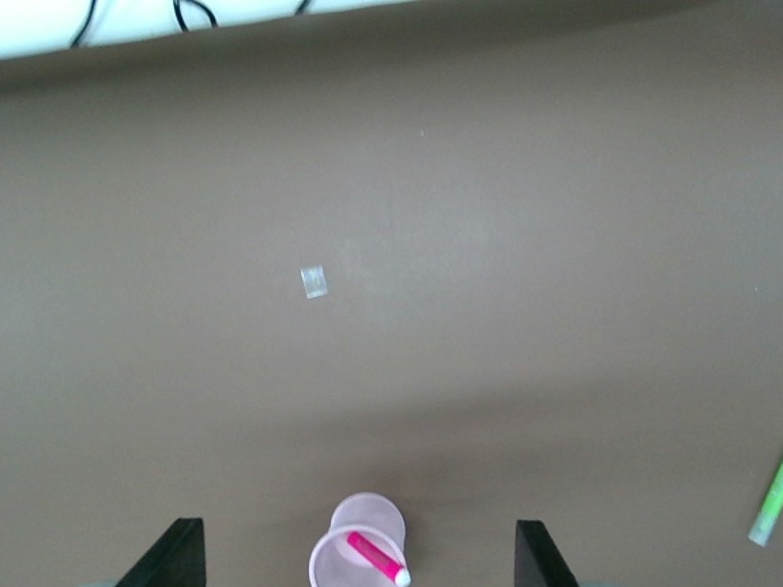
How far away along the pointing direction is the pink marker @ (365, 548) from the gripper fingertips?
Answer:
32.9 cm more.
